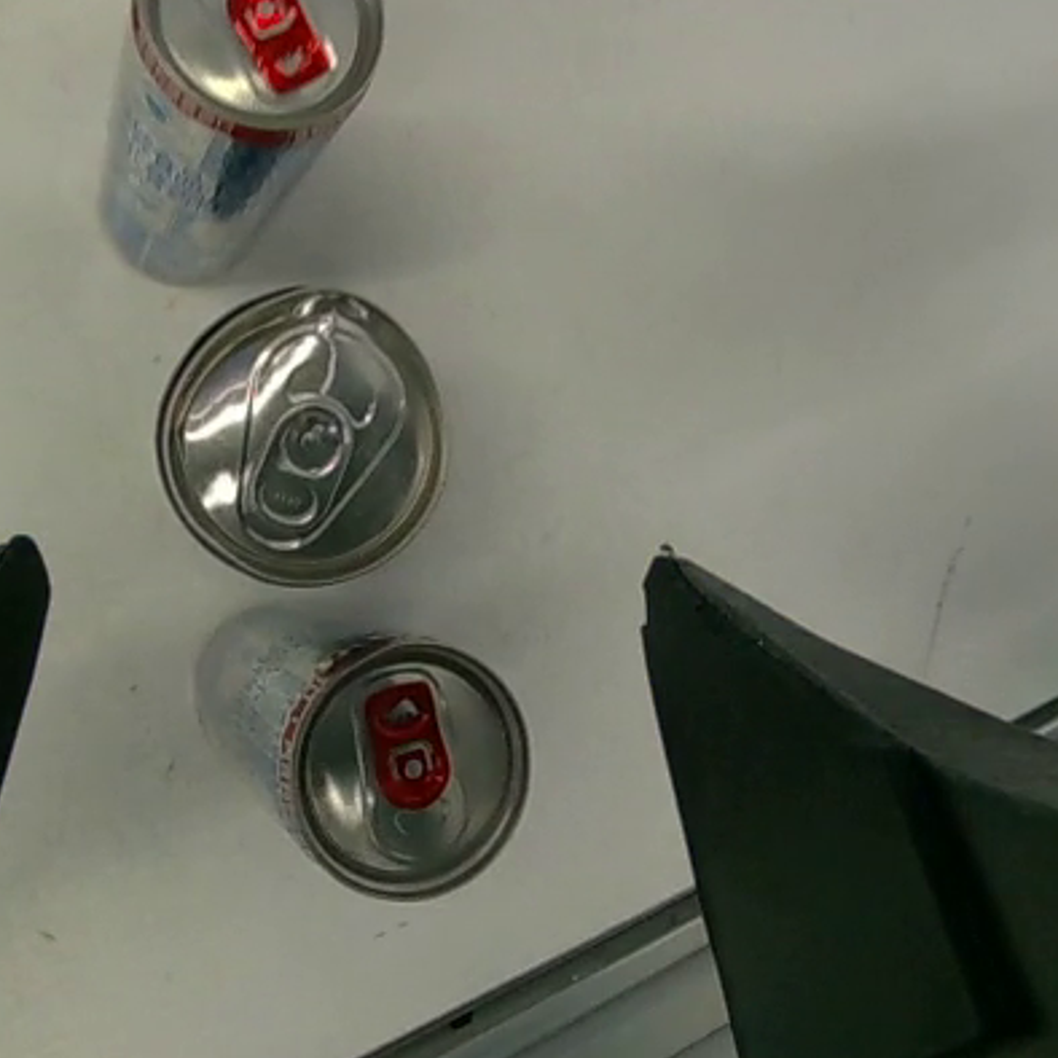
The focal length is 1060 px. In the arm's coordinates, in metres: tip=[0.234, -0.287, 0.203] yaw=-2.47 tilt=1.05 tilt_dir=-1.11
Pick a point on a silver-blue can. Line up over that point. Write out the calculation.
Silver-blue can: at (240, 68)
Spot straight below the gripper: (262, 576)
Error right in the image ~ -0.005 m
Error up in the image ~ 0.103 m
Image right, in the arm's axes = (cos(yaw), sin(yaw)) = (cos(-2.47), sin(-2.47)) = (-0.783, -0.622)
Image up, in the arm's axes = (-sin(yaw), cos(yaw)) = (0.622, -0.783)
Move = error right * image right + error up * image up = -0.005 * (-0.783, -0.622) + 0.103 * (0.622, -0.783) = (0.068, -0.078) m
Target = tip + move = (0.234, -0.287) + (0.068, -0.078) = (0.302, -0.365) m
Length of the move = sqrt(0.068**2 + (-0.078)**2) = 0.103 m
Lined up already (within 0.02 m)? 0.103 >= 0.02, so no
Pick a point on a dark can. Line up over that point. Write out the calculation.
Dark can: at (302, 436)
Spot straight below the gripper: (262, 576)
Error right in the image ~ 0.006 m
Error up in the image ~ 0.025 m
Image right, in the arm's axes = (cos(yaw), sin(yaw)) = (cos(-2.47), sin(-2.47)) = (-0.783, -0.622)
Image up, in the arm's axes = (-sin(yaw), cos(yaw)) = (0.622, -0.783)
Move = error right * image right + error up * image up = 0.006 * (-0.783, -0.622) + 0.025 * (0.622, -0.783) = (0.011, -0.023) m
Target = tip + move = (0.234, -0.287) + (0.011, -0.023) = (0.245, -0.310) m
Length of the move = sqrt(0.011**2 + (-0.023)**2) = 0.025 m
Lined up already (within 0.02 m)? 0.025 >= 0.02, so no
